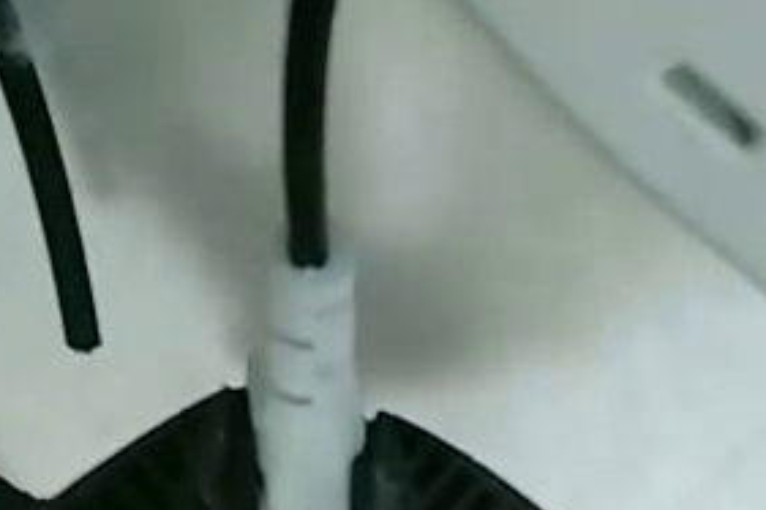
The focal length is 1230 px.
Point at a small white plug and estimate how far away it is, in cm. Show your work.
Position in the image: (306, 405)
Opposite edges: (257, 437), (361, 441)
Apparent size = sqrt((361 - 257)**2 + (441 - 437)**2) = 104 px
Actual size ~ 1.0 cm
Distance from the camera = focal length * actual size / apparent size = 1230 * 1.0 / 104 = 11.8 cm
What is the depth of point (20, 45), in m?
0.12
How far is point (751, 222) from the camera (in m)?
0.08
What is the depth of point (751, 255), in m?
0.08
